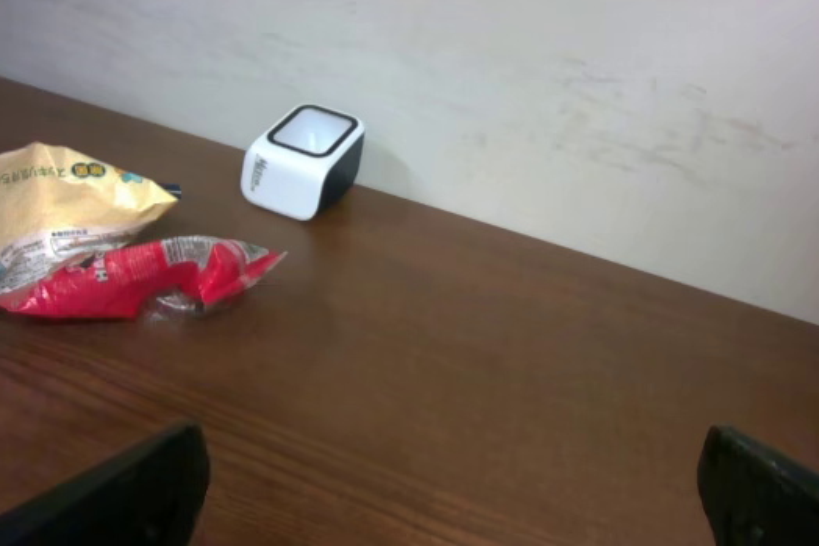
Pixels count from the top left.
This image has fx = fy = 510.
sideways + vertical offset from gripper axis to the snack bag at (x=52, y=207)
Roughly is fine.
Left by 287 millimeters, then down by 42 millimeters.
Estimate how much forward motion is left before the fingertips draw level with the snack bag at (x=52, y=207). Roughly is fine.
Roughly 268 millimeters.
